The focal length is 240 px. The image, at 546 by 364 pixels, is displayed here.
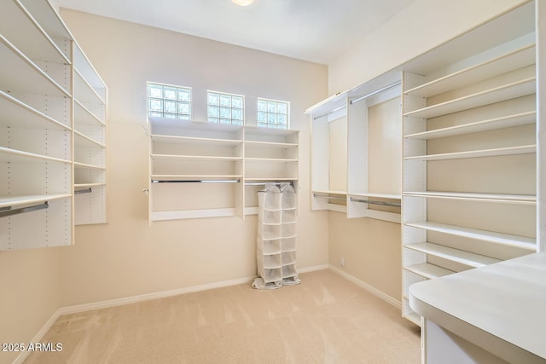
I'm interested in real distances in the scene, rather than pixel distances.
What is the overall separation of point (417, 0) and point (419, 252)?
2.51 meters

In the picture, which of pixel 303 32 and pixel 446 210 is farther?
pixel 303 32

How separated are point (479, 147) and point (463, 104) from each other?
1.29 feet

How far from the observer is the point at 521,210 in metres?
1.67

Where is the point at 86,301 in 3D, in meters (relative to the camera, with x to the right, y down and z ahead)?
(-2.05, 1.31, 2.59)

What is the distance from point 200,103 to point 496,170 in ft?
10.1

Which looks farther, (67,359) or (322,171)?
(322,171)

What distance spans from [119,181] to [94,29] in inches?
66.5

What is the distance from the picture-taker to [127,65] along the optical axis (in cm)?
274

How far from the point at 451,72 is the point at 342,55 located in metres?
1.77

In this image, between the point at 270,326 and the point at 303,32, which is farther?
the point at 303,32

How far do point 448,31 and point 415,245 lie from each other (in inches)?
77.3

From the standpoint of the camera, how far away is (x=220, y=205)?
316 centimetres

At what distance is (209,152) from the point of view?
308 centimetres

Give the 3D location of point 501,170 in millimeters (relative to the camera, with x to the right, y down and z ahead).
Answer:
(1721, -90, 1781)

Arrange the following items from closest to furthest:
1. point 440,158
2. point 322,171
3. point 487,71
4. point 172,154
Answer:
point 487,71
point 440,158
point 172,154
point 322,171

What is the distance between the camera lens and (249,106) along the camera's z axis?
130 inches

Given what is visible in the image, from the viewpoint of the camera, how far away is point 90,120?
2346 mm

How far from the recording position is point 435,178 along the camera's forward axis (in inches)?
87.7

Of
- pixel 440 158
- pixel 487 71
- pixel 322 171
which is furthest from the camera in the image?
pixel 322 171

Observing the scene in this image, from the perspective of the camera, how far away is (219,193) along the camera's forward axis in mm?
3152

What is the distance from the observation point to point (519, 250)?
67.1 inches

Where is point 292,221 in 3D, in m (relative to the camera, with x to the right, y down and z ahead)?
(0.26, 0.54, 3.23)
